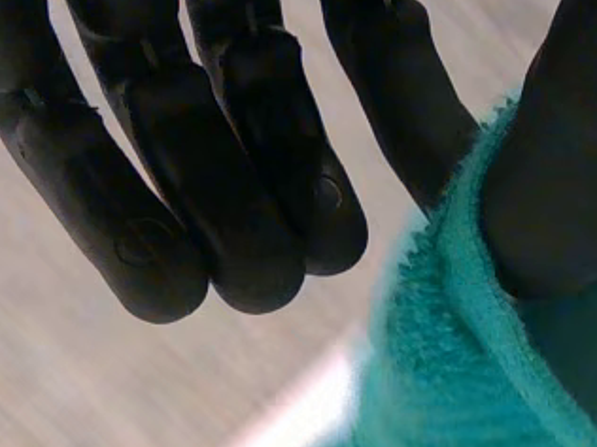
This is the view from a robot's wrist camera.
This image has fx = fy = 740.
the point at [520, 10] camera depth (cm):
61.5
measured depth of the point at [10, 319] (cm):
56.0
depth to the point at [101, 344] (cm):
57.2
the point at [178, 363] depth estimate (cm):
58.3
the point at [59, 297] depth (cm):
56.5
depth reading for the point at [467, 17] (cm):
60.9
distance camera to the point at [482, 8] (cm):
61.0
